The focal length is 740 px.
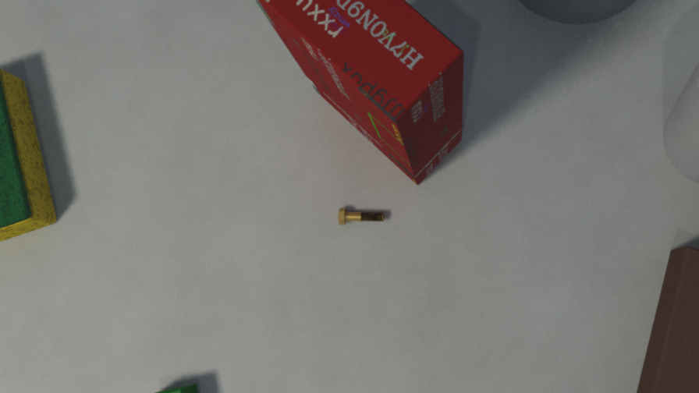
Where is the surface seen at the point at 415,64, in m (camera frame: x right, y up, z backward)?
(0.027, 0.054, -0.304)

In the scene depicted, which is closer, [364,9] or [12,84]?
[364,9]

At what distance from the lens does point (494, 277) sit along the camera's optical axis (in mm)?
454

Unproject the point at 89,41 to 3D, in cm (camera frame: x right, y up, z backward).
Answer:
(-18.1, 10.8, -51.6)

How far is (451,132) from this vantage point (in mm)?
418

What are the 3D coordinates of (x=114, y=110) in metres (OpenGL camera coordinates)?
(-0.161, 0.059, -0.506)

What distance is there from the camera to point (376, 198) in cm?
47.1

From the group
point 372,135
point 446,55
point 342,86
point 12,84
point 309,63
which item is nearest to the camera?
point 446,55

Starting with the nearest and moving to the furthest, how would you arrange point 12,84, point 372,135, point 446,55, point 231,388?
point 446,55
point 372,135
point 231,388
point 12,84

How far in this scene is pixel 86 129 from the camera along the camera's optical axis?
1.663 ft

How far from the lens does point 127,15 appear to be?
20.25 inches

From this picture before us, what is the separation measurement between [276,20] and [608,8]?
222 millimetres

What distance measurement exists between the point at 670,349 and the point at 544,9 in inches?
8.44

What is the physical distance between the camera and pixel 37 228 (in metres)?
0.50

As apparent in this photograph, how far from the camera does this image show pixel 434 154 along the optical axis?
0.43 m

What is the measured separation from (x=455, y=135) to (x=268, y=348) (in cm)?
17.7

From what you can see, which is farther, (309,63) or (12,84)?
(12,84)

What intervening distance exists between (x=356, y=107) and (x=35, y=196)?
0.24 metres

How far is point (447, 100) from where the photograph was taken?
0.35m

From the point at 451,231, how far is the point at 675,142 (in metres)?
0.14

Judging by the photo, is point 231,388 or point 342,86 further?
point 231,388

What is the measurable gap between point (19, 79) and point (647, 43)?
0.42m

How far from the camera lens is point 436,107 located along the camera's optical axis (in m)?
0.34
